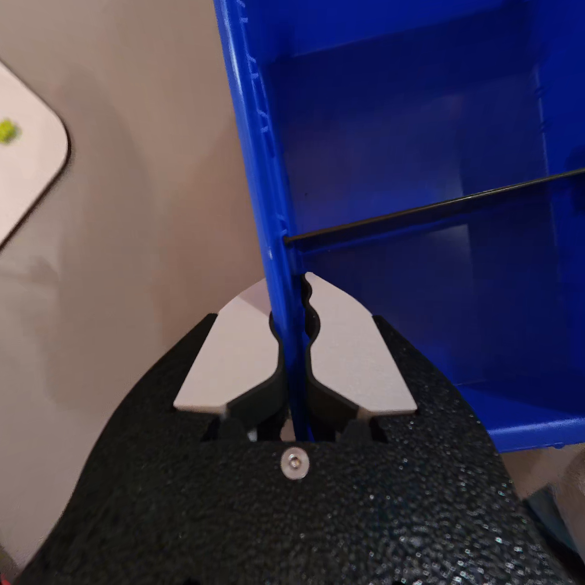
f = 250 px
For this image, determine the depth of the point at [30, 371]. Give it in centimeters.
20.8 centimeters
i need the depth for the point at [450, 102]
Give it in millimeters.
175 millimeters
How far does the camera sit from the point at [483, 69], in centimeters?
17.4 centimeters
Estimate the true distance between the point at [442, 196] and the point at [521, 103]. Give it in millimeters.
83 millimeters
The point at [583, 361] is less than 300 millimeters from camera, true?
yes
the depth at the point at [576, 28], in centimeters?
15.7 centimeters
